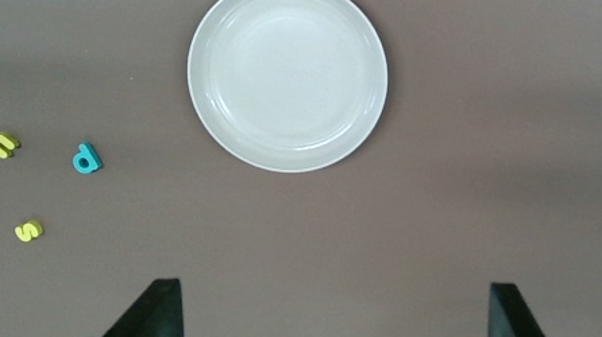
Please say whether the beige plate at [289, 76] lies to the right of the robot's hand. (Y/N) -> N
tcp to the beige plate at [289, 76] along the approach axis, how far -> 38.6 cm
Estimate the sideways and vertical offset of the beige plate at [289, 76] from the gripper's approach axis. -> 7.4 cm left / 4.5 cm up
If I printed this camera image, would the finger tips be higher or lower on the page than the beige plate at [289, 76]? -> lower
